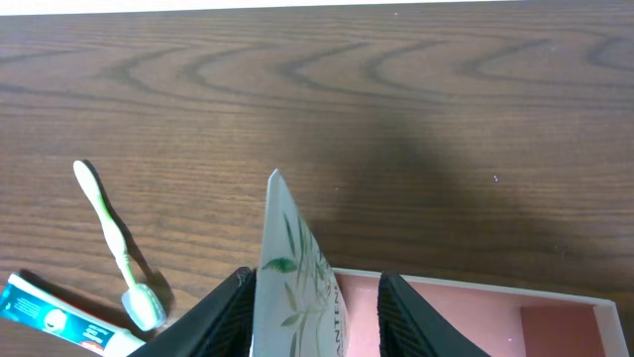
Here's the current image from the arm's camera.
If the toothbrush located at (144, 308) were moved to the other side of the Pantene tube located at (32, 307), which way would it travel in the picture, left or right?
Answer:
left
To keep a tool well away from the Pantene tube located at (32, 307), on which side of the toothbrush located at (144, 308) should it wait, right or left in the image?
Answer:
right
